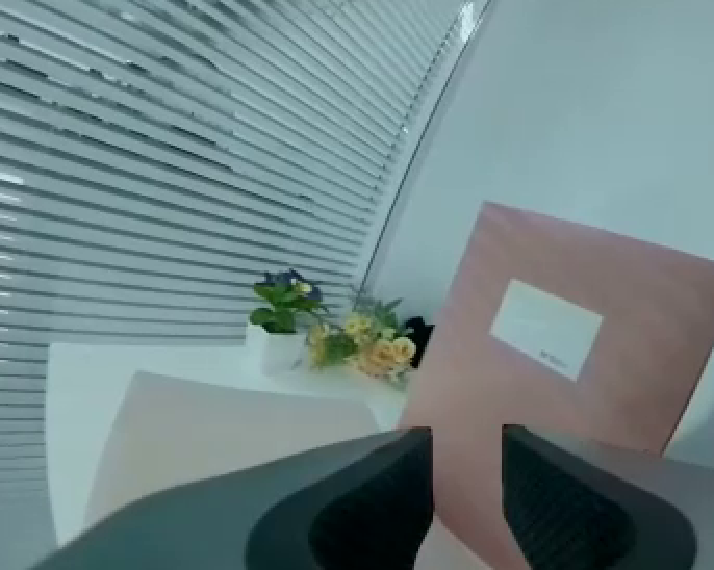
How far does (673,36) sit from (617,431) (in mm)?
1038

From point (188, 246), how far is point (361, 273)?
32.6cm

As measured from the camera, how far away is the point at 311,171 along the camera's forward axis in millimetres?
537

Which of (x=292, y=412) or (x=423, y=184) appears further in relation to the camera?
(x=423, y=184)

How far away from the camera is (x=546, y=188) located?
26.35 inches

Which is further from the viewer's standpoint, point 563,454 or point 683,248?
point 683,248

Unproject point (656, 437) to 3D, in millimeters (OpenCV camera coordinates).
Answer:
(184, 108, 132)

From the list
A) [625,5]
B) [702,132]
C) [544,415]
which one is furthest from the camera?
[625,5]

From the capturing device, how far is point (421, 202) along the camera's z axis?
0.667m

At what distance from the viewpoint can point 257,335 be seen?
0.463 meters

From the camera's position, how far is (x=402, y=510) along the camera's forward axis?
8.8cm

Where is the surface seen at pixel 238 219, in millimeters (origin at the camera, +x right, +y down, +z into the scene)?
(-180, -95, 488)

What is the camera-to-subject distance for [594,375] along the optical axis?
0.581ft

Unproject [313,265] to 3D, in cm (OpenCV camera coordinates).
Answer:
(-8.2, -3.6, 61.3)

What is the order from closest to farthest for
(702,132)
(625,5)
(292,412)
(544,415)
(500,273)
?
(544,415), (500,273), (292,412), (702,132), (625,5)

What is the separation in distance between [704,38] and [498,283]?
982 millimetres

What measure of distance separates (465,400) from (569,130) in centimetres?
76.5

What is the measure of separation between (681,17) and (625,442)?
43.99 inches

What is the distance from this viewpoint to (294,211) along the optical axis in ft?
1.797

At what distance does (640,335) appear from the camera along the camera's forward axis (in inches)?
6.06

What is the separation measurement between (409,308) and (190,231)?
0.507 m

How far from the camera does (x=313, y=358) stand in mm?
538

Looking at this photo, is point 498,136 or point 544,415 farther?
point 498,136
